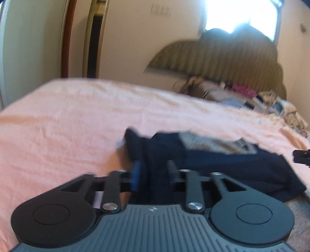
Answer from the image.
1. Between the pink bedspread located at (67, 126) and the surface at (62, 86), what's closest to the camera?
the pink bedspread located at (67, 126)
2. The surface at (114, 77) vs the surface at (107, 98): how much deeper into the scene is the first? A rough figure will do.
0.78 metres
3. Estimate the distance from the camera to the surface at (157, 45). A rough figure will do.
1.07 metres
4. Please tell me the depth of the surface at (175, 15) as seen from the camera. A rough figure will do.
0.94 metres
5. Is the camera more than 0.33 metres away from the surface at (142, 94)? Return a boolean.
true
6. Find out if the surface at (272, 115) is farther than 1 metre from the camera
Return a boolean.
false
7. How far apart are the surface at (157, 45) and the surface at (114, 77) in real space, point to point? A rough figure will do.
0.46 metres
